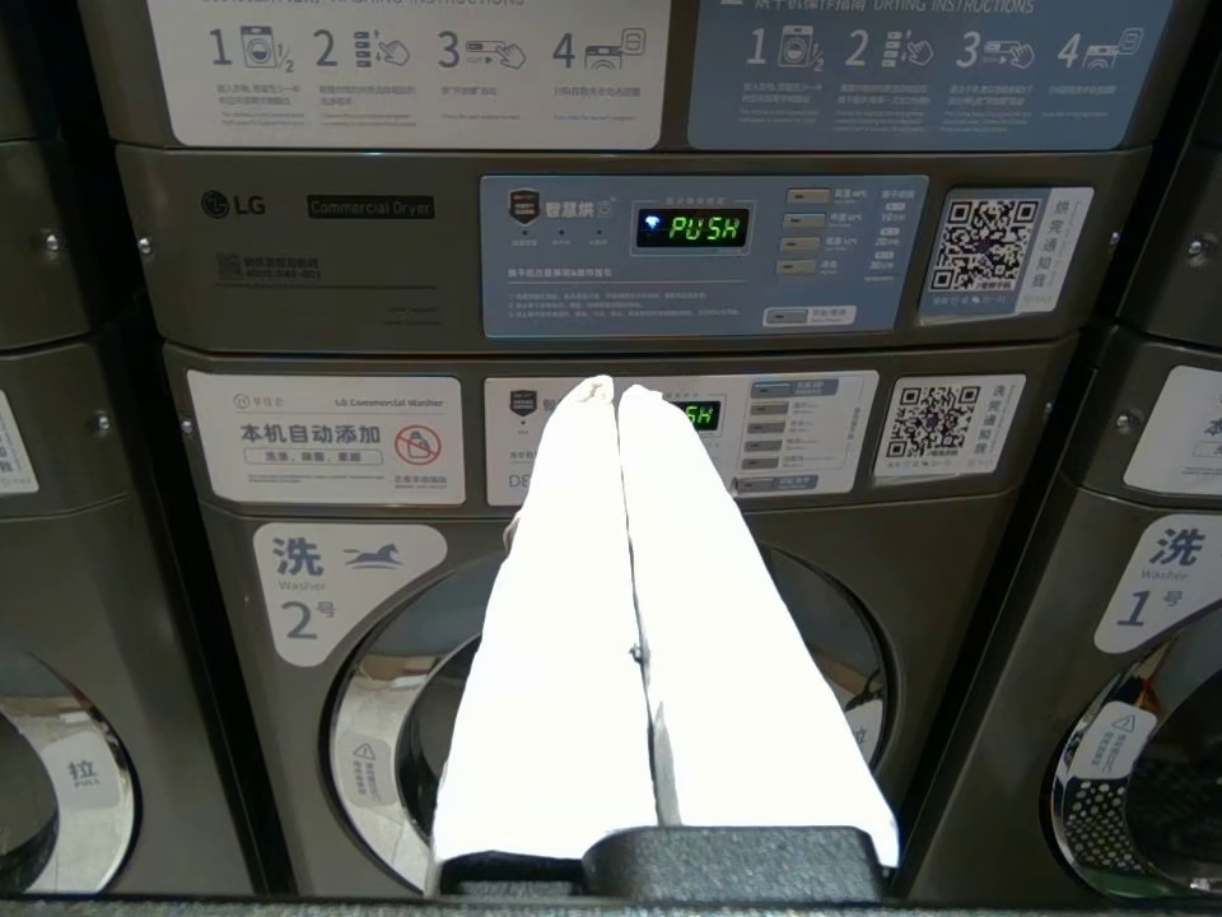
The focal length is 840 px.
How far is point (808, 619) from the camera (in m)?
0.718
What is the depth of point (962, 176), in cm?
52.5
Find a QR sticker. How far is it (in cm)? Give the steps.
Position in the image: (988, 231)
Edges: (984, 292), (987, 199)
Span in the image = sqrt((987 - 984)**2 + (292 - 199)**2) = 93 px
Real span ~ 6.2 cm
Depth = focal length * real span / span in the image = 840 * 6.2 / 93 = 56.0 cm
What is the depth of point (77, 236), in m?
0.553
